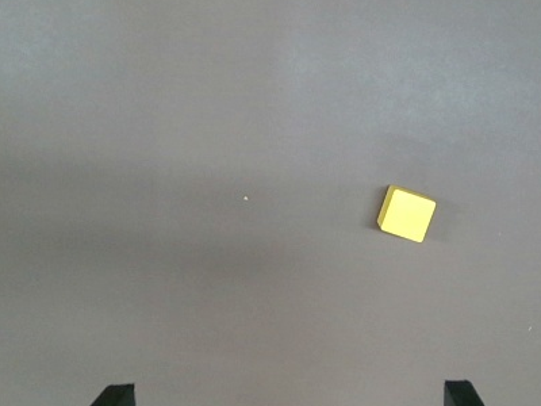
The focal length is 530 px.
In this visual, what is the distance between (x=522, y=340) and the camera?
63.0cm

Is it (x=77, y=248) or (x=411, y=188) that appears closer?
(x=411, y=188)

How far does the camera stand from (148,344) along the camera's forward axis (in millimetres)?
692

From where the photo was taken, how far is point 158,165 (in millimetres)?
651

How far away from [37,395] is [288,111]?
50.1 centimetres

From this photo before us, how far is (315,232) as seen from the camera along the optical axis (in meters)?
0.641

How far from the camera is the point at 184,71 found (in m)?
0.629

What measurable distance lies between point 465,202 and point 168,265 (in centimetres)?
37.5

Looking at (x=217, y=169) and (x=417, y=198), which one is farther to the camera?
(x=217, y=169)

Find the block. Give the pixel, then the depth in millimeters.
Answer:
(407, 215), 580 millimeters

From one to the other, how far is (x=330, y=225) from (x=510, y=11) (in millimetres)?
324

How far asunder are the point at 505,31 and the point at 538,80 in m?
0.069

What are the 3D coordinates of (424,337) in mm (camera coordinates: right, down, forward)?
(194, 170, 646)

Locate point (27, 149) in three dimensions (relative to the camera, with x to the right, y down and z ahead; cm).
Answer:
(-29.4, -6.5, 66.8)

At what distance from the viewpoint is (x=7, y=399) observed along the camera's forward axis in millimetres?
730

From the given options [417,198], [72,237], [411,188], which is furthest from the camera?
[72,237]

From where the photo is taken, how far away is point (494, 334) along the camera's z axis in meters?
0.634

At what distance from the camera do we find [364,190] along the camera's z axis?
626mm
